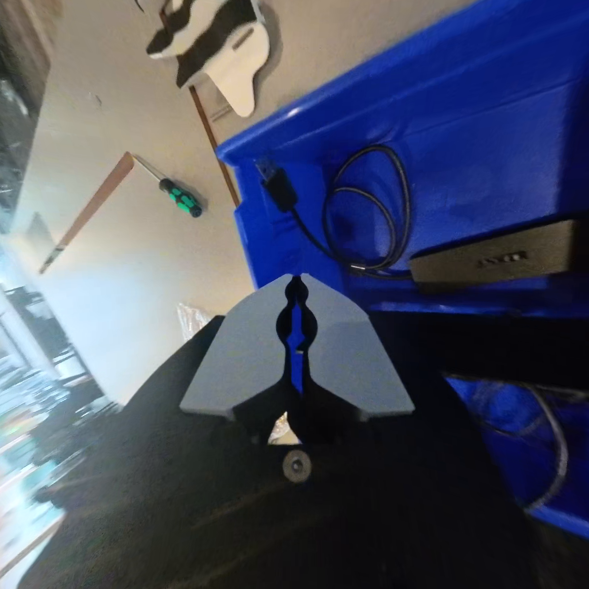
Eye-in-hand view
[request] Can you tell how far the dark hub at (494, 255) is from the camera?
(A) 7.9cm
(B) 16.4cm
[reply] B
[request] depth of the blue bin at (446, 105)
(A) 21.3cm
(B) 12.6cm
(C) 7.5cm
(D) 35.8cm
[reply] B
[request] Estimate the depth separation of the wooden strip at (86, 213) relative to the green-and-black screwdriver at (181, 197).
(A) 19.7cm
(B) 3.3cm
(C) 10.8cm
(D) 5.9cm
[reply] A
